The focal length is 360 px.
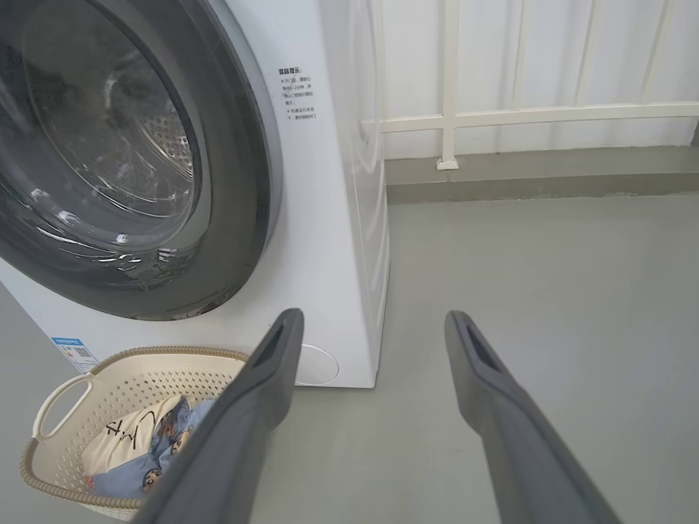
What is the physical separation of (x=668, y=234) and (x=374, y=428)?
87.9 centimetres

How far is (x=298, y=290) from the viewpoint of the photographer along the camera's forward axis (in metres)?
0.489

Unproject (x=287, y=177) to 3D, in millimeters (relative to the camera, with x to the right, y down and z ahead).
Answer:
(-67, -92, 395)

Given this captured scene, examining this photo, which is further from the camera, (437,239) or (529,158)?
(529,158)

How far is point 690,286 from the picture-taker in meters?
0.705

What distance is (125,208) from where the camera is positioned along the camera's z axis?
51.5 centimetres

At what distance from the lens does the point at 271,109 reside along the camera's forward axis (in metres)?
0.350

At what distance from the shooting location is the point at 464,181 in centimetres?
113.7

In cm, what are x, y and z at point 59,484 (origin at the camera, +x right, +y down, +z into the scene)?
(-37.2, 28.5, 46.1)

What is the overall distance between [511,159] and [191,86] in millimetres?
1154

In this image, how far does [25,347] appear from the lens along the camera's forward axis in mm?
841

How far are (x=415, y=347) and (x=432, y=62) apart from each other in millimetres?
858

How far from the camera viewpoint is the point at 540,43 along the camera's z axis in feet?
3.298

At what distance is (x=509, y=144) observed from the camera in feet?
4.101

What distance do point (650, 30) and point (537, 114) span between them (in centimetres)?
35.3

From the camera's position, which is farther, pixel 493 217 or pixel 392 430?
pixel 493 217

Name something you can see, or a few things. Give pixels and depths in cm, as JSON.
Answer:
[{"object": "machine", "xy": [327, 217], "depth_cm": 41.6}, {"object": "white railing", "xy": [590, 113], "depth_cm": 104.2}]

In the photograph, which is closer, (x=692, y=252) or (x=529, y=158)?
(x=692, y=252)
